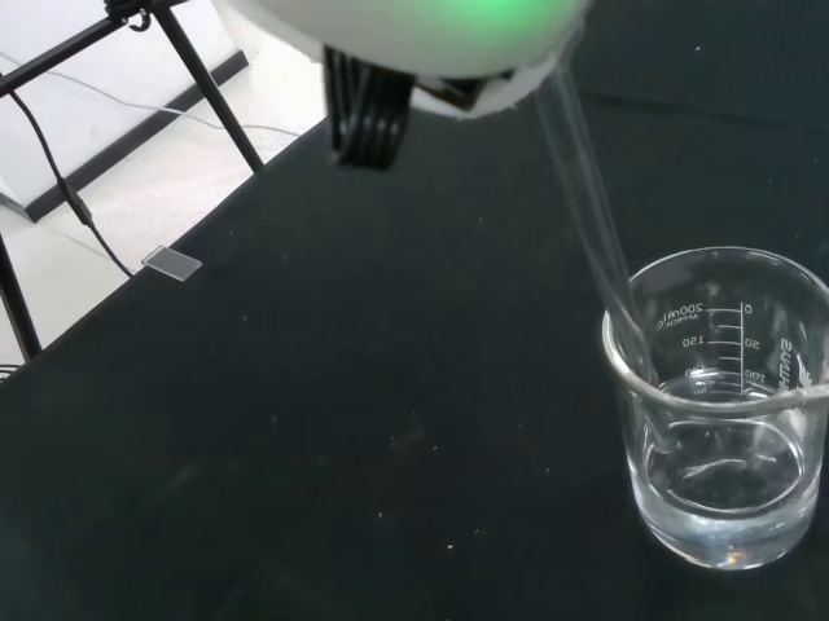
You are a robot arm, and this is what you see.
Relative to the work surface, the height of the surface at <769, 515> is 32 mm.
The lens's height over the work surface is 284 mm.
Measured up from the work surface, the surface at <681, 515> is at 33 mm.
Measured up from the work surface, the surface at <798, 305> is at 86 mm.
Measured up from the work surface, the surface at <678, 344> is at 59 mm.
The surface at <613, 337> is 95 mm above the work surface.
